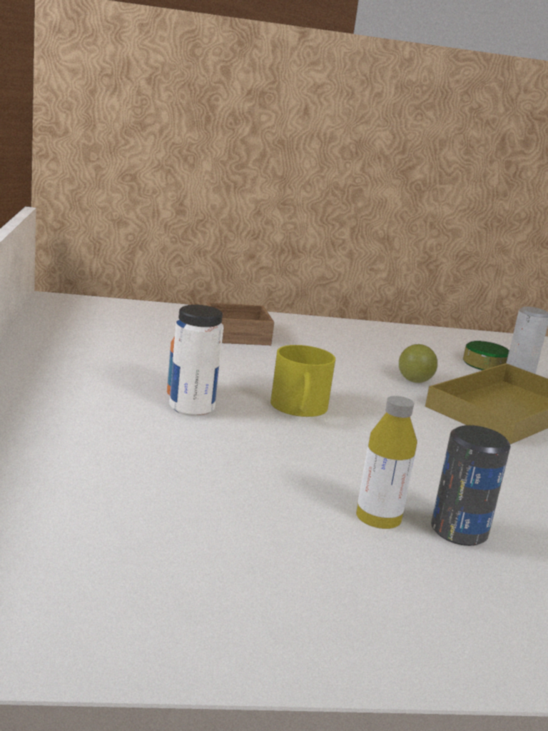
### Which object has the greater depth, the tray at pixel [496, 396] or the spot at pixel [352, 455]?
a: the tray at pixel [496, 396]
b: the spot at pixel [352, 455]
a

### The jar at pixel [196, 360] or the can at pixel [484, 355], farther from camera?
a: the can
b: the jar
a

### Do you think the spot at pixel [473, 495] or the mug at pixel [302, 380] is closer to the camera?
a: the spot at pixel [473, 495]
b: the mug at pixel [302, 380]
a

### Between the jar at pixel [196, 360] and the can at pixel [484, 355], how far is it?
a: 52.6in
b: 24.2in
b

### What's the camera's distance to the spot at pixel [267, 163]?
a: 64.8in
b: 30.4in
a

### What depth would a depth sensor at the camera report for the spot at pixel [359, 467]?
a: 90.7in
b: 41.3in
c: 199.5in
b

